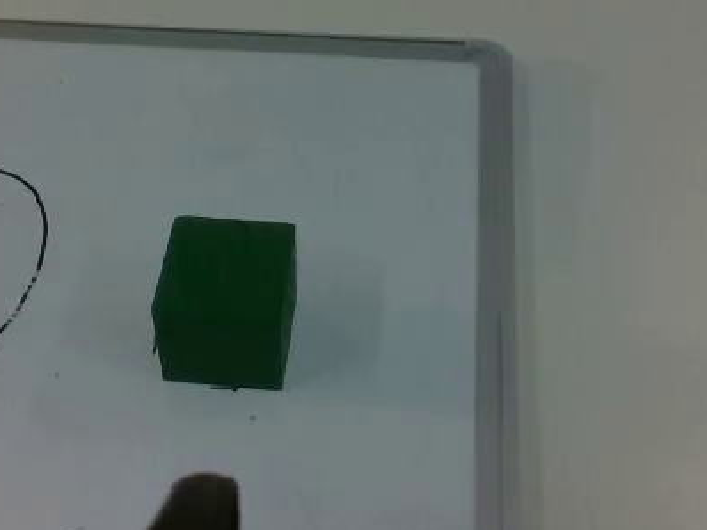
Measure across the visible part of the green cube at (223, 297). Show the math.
Actual size ~ 6.8 cm
Opposite edges: (218, 389), (229, 219)
Size in pixels = sqrt((229 - 218)**2 + (389 - 219)**2) = 170 px
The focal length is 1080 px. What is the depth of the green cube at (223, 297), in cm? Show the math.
Distance from the camera = focal length * actual size / size in pixels = 1080 * 6.8 / 170 = 43.2 cm
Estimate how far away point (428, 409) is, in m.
0.420
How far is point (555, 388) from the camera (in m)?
0.425
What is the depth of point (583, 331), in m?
0.443
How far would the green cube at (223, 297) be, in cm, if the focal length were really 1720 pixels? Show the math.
Distance from the camera = focal length * actual size / size in pixels = 1720 * 6.8 / 170 = 68.8 cm
